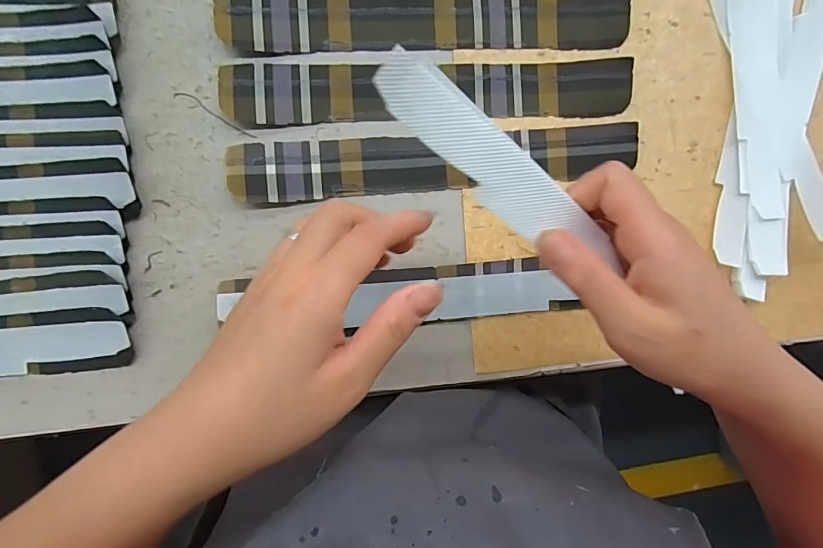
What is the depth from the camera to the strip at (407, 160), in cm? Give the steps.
Edges: (227, 176), (636, 155)
Physical size across the line of sight ≈ 26.3 cm
Size in pixels = √((636 − 227)² + (176 − 155)²) = 410 px
Focal length ≈ 440 px
Distance from the camera = focal length × physical size / size in pixels = 440 × 26.3 / 410 = 28.2 cm
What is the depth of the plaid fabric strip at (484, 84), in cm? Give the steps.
Edges: (219, 97), (631, 89)
Physical size across the line of sight ≈ 26.2 cm
Size in pixels = √((631 − 219)² + (97 − 89)²) = 412 px
Distance from the camera = focal length × physical size / size in pixels = 440 × 26.2 / 412 = 28.0 cm
